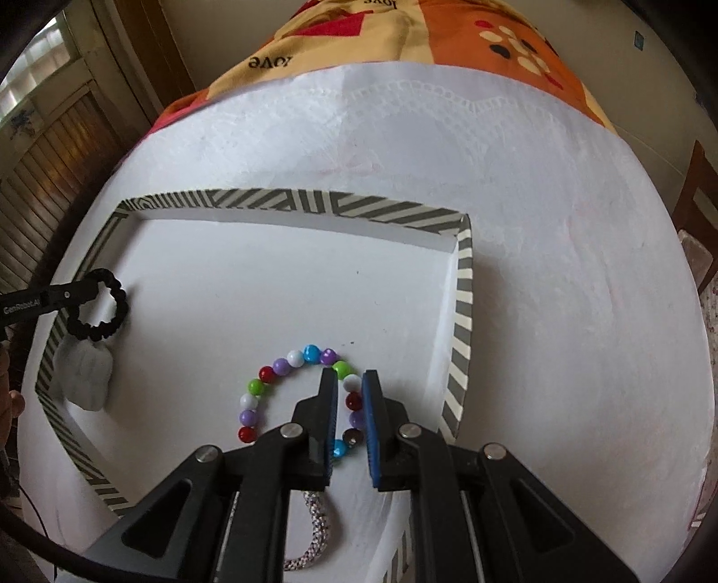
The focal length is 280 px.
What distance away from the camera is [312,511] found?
0.105m

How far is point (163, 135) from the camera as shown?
9.25 inches

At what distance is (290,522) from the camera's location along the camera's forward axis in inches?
4.24

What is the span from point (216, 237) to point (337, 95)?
0.161 meters

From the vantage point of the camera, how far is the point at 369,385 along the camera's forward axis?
105mm

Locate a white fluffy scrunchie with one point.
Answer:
[88, 377]

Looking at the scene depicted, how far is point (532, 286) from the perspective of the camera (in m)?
0.149

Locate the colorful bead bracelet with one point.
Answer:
(287, 386)

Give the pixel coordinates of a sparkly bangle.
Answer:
[314,534]

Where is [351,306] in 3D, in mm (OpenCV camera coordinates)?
(3, 0, 158)

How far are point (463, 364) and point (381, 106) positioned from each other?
204mm

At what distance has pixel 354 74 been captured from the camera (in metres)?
0.184

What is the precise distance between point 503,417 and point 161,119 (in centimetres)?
47.1

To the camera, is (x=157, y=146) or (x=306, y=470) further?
(x=157, y=146)

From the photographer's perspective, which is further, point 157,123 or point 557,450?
point 157,123

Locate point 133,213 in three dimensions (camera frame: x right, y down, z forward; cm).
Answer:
(-23.7, -10.3, 22.3)

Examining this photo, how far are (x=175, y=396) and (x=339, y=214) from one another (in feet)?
0.518

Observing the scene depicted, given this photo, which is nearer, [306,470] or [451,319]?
[306,470]

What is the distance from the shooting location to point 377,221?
16.2cm

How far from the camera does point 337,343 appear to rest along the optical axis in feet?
0.490
